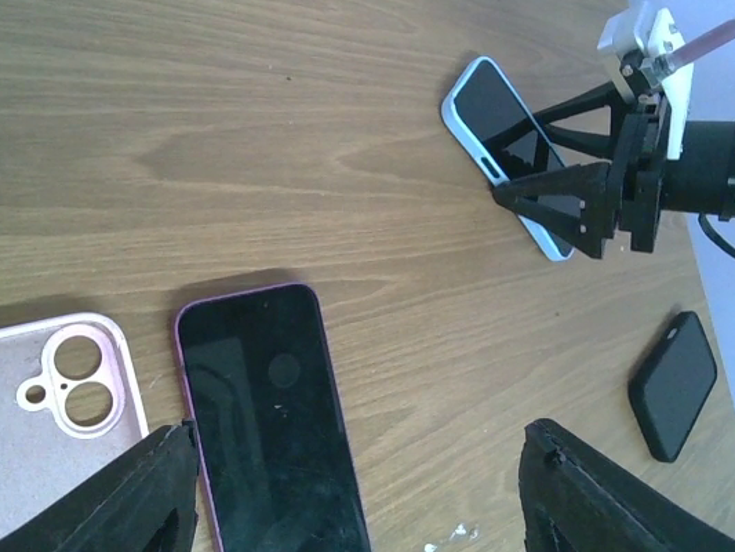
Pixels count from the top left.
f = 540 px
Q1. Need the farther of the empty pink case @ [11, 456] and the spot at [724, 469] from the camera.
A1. spot at [724, 469]

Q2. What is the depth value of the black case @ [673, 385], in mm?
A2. 471

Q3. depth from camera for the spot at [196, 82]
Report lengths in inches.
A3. 9.8

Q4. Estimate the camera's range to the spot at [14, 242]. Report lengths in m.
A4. 0.193

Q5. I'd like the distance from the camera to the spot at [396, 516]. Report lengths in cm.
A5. 28.0

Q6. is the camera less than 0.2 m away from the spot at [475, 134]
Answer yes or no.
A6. No

